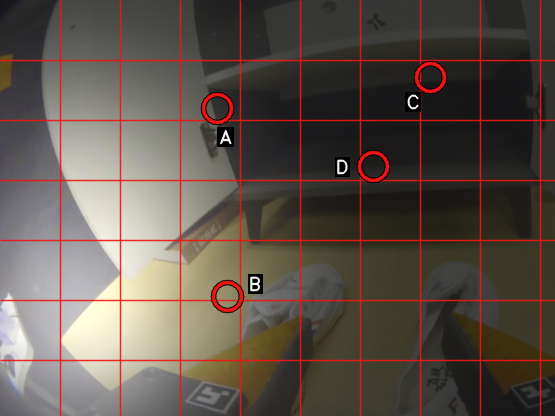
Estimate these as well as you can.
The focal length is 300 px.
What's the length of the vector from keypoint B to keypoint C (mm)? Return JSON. {"value_mm": 585}
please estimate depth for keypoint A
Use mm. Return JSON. {"value_mm": 445}
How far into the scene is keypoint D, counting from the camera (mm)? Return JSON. {"value_mm": 415}
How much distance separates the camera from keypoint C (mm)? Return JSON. {"value_mm": 455}
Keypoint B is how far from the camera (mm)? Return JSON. {"value_mm": 436}
